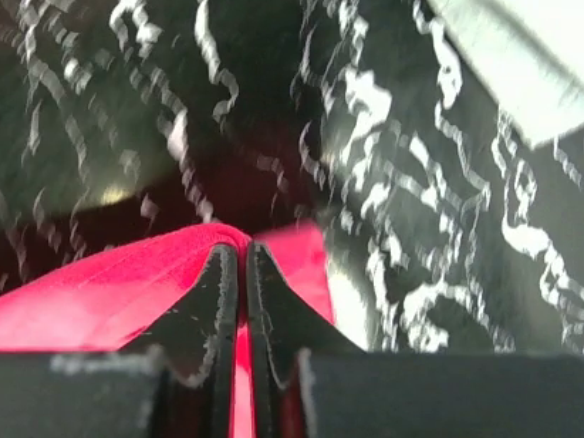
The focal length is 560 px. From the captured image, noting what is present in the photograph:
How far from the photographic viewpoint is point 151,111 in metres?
0.359

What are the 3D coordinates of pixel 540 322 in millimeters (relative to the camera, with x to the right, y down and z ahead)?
(166, 69, 391)

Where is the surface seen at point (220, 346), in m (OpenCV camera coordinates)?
(-0.011, 0.019, 0.084)

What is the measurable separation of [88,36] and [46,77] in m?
0.040

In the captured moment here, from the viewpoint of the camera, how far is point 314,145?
0.364m

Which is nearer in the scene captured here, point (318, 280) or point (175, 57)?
point (175, 57)

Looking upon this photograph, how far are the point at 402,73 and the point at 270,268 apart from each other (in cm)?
26.1

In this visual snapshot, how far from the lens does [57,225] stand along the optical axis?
1.239 ft

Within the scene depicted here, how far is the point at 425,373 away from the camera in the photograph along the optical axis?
0.114 ft

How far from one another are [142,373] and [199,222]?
1.135ft

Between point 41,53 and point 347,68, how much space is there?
0.660 feet

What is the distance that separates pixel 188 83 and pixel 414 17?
0.148m

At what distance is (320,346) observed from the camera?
8.4 cm

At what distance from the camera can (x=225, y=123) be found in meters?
0.361

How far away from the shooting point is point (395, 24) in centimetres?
34.6

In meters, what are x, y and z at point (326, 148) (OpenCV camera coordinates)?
(0.022, -0.046, 0.364)

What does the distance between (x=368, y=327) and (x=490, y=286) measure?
0.086 meters

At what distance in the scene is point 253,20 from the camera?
345 mm

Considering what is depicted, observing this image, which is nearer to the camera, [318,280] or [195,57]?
[195,57]

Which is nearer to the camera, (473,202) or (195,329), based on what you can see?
(195,329)

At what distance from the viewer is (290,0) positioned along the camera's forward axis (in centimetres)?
34.3
